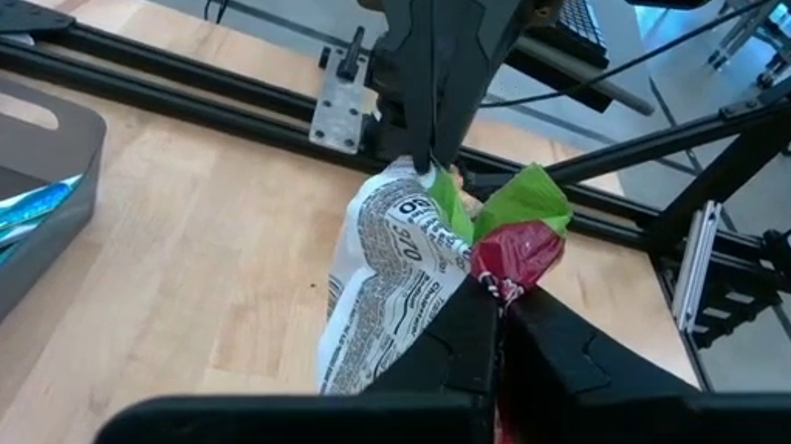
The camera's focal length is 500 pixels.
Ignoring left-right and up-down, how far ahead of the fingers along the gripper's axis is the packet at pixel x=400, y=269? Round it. 2 centimetres
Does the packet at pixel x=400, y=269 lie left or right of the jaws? left
